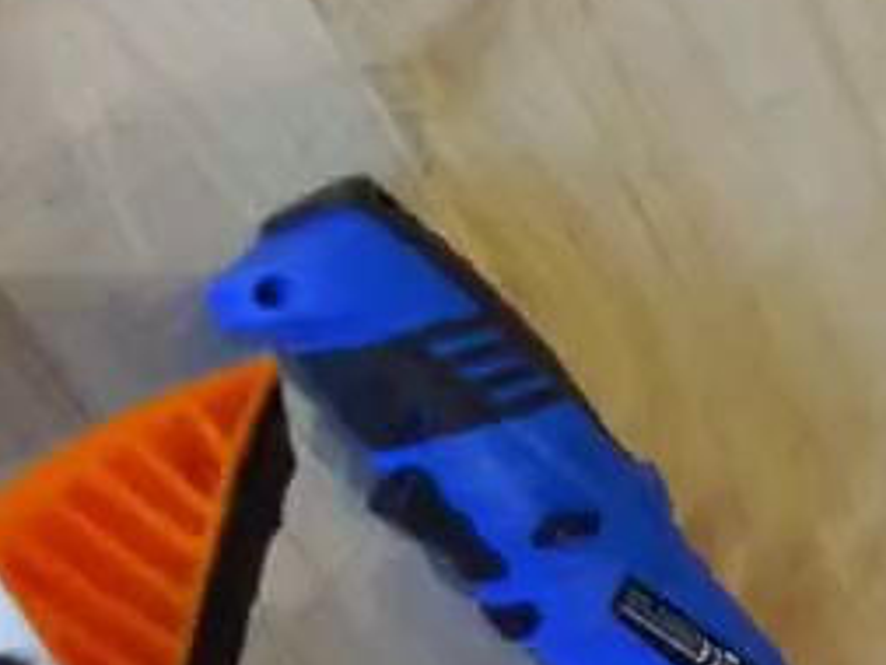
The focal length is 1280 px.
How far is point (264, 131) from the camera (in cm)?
27.5
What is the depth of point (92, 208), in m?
0.255
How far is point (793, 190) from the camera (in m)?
0.370
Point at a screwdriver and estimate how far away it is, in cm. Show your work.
Position in the image: (502, 509)
Edges: (464, 588), (622, 450)
Apparent size = sqrt((622 - 464)^2 + (588 - 450)^2) = 210 px
Physical size ≈ 4.7 cm
Distance = focal length * physical size / apparent size = 1280 * 4.7 / 210 = 28.6 cm
